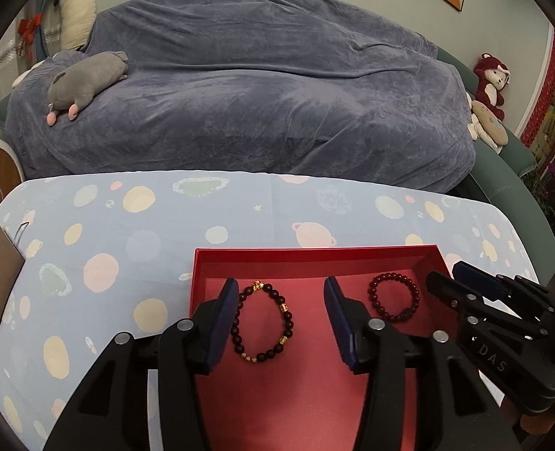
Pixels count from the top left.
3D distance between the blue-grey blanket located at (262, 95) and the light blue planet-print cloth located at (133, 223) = 0.585 m.
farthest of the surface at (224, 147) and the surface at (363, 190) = The surface at (224, 147).
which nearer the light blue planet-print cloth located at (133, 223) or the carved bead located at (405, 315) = The carved bead.
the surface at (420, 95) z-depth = 0.803 m.
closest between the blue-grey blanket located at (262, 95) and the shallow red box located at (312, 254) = The shallow red box.
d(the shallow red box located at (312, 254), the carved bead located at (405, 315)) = 0.125 m.
